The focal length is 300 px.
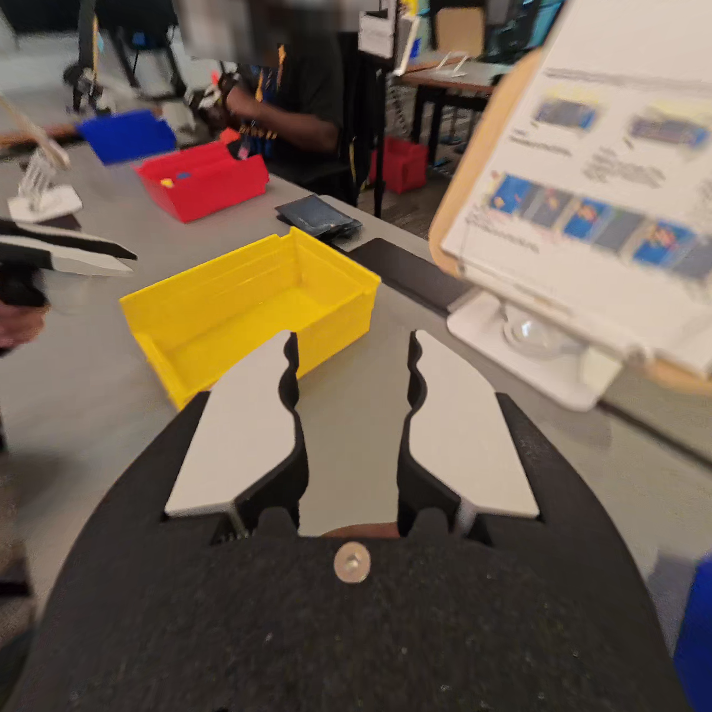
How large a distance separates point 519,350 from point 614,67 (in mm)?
309

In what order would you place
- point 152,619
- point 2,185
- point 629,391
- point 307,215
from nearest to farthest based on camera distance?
point 152,619 < point 629,391 < point 307,215 < point 2,185

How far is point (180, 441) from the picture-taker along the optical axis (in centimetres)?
7.5

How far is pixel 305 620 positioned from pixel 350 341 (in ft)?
1.385

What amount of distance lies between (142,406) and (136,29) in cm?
384.0

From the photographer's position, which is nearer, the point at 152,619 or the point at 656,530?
the point at 152,619

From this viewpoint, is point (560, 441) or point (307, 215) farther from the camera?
point (307, 215)

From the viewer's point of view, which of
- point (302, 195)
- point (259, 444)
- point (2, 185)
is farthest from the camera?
point (2, 185)

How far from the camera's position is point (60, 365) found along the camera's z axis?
0.457 metres

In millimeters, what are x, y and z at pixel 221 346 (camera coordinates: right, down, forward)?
(-212, -15, 472)

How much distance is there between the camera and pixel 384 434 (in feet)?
1.217

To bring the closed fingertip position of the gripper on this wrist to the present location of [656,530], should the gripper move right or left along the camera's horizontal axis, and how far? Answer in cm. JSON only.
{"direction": "right", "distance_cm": 29.8}

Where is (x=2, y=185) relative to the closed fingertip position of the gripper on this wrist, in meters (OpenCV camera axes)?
(-1.184, -0.559, 0.857)

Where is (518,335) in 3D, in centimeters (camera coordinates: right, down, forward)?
(25.0, -3.2, 45.8)

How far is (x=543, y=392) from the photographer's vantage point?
1.323 ft

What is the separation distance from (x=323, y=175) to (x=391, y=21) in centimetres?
46.5

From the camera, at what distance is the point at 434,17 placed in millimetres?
1993

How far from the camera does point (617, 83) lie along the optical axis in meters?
0.271

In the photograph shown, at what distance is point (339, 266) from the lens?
1.501ft

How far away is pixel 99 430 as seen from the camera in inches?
15.15

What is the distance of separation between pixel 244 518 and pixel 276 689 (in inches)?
1.18

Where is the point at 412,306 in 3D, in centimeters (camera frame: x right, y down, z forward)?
(9.8, -8.6, 52.3)

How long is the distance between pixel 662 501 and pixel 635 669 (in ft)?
1.327

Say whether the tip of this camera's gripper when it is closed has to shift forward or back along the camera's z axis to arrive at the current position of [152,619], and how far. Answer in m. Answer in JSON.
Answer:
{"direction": "back", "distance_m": 0.100}

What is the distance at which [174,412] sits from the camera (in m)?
0.399

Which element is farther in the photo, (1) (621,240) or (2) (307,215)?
(2) (307,215)

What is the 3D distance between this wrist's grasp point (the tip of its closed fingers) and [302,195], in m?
0.888
